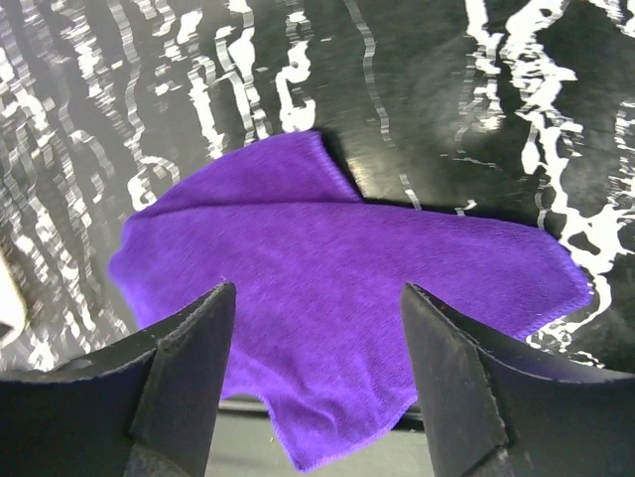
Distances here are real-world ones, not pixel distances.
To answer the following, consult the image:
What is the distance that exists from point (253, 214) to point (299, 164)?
0.051 m

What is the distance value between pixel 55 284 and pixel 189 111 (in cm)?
29.6

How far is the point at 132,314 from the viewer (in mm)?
398

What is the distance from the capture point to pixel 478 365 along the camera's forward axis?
0.078 meters

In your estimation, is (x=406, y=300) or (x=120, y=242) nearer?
(x=406, y=300)

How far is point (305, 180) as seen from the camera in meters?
0.257

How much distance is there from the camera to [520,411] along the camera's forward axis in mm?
62

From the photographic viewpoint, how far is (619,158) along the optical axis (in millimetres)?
192

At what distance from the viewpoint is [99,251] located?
0.390 m

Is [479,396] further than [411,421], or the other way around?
[411,421]

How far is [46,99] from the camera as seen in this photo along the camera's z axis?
358mm

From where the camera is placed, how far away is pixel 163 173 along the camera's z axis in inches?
12.70

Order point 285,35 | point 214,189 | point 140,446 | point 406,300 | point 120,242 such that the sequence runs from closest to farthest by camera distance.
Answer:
point 140,446 → point 406,300 → point 285,35 → point 214,189 → point 120,242

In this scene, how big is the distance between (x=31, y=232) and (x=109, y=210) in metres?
0.145

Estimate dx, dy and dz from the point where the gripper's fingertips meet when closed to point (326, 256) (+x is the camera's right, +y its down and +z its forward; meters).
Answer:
(0.006, -0.010, 0.121)

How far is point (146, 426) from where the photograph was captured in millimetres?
75

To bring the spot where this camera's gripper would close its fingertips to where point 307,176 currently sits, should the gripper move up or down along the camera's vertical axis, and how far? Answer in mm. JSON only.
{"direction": "up", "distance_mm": 63}

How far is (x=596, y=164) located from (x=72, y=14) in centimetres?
39.2

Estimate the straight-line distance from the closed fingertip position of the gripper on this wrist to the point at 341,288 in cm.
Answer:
13.1

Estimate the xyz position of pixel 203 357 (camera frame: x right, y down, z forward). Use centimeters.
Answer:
(-3.4, 3.3, 11.1)

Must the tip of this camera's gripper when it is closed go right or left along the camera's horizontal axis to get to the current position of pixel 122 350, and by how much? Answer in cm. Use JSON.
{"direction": "left", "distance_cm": 4.2}

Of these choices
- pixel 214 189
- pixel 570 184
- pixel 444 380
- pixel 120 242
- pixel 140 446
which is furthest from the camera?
pixel 120 242

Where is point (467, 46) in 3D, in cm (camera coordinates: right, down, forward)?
(7.8, -10.5, 20.5)

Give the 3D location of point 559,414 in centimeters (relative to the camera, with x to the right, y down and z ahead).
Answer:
(3.2, 2.3, 5.2)

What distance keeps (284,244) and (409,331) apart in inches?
6.03

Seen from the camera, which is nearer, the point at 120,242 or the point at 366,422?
the point at 366,422

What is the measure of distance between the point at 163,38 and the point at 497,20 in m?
0.228
